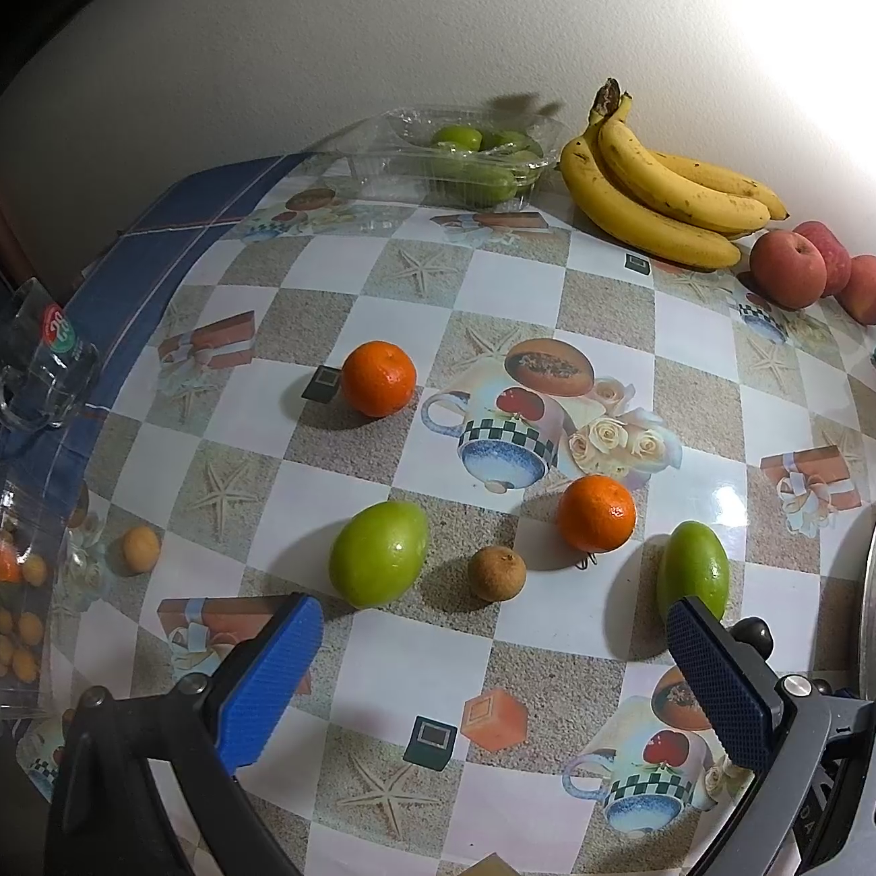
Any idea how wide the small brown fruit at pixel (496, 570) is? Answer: 2.4 centimeters
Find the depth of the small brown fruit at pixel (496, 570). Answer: 17.0 centimeters
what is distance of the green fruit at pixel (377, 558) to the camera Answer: 15.8 centimeters
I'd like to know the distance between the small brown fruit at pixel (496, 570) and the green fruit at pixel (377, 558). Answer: 5.0 centimeters
